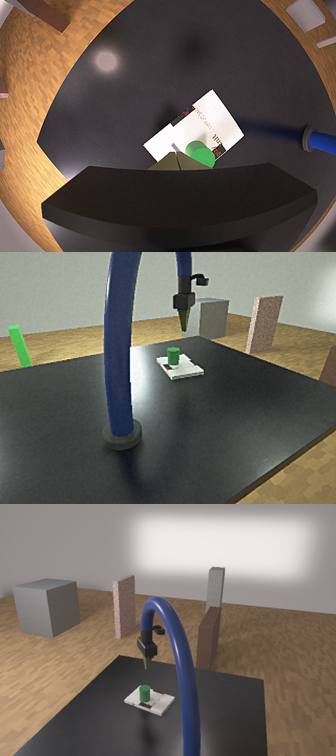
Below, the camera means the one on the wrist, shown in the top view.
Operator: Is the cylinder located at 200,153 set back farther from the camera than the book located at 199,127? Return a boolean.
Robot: False
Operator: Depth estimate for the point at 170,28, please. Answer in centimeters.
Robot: 27.4 cm or so.
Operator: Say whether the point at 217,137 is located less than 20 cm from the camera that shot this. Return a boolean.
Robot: False
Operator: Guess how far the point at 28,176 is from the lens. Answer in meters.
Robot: Somewhere near 1.157 m.
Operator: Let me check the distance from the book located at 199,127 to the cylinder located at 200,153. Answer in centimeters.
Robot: It comes to 7.2 cm.
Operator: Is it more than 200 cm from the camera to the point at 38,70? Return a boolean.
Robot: False
